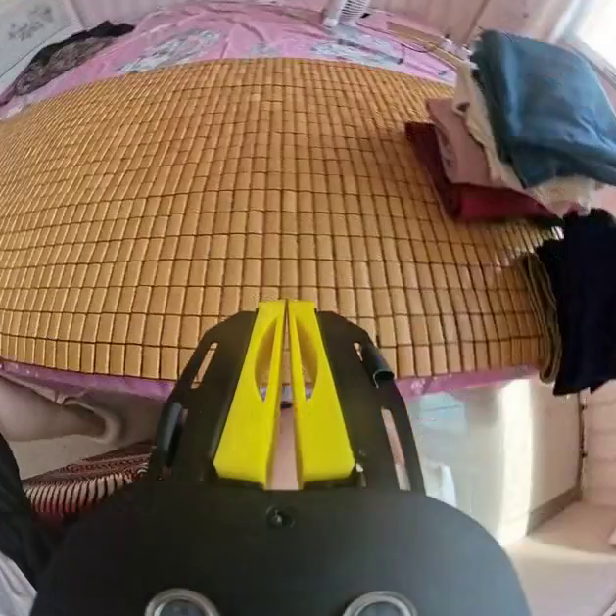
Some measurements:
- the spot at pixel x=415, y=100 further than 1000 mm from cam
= no
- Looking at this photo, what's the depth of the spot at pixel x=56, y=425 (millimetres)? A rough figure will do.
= 507
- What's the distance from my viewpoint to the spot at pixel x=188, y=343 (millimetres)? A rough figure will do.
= 310
